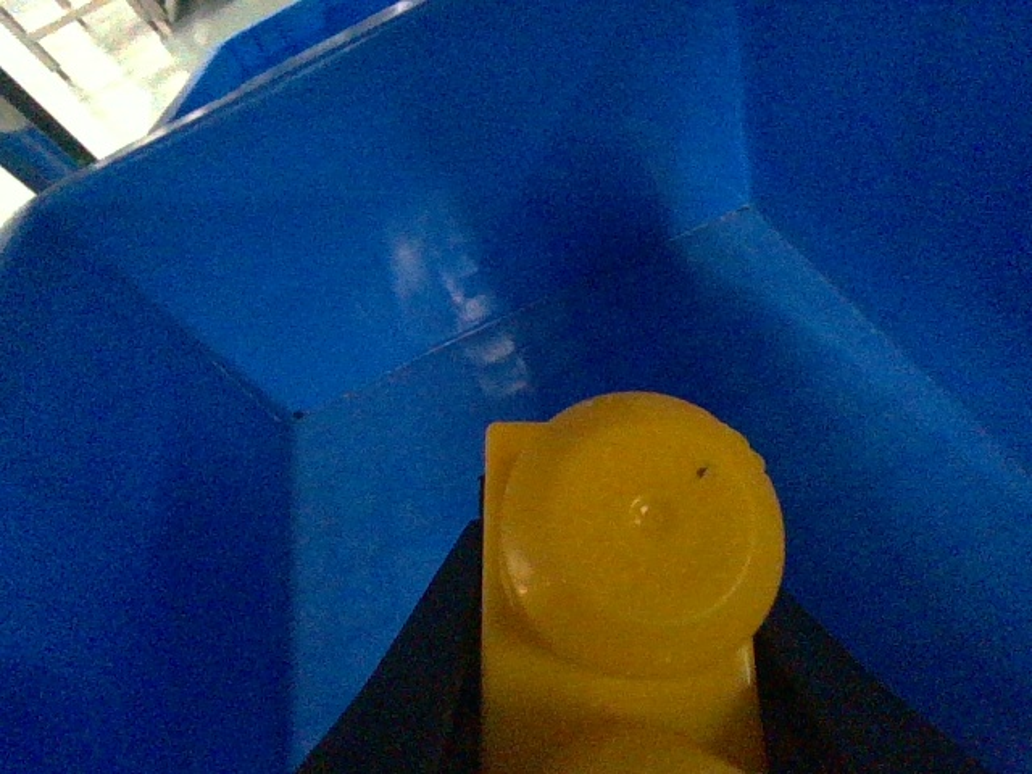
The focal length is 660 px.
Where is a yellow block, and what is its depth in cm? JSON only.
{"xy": [636, 536], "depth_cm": 6.5}
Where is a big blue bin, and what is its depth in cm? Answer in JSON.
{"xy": [486, 213], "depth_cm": 33.7}
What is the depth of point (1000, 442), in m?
0.252
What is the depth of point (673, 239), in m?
0.375
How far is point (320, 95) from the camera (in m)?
0.279
